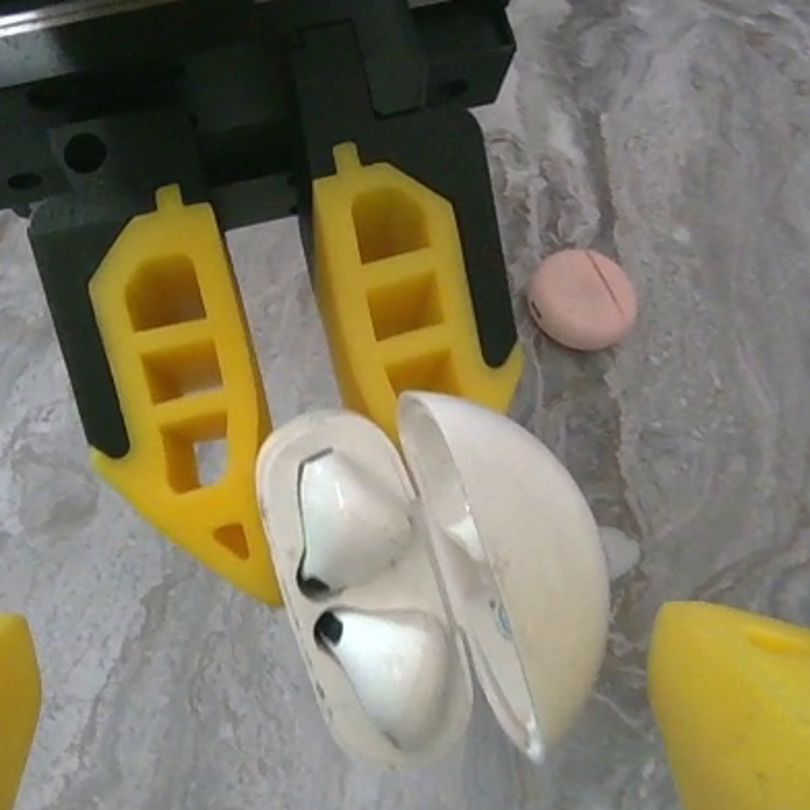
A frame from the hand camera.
the small pink round disc grasp width: 50 mm
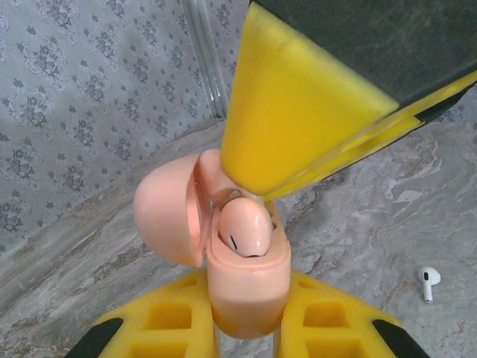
the held earbud grasp width: 13 mm
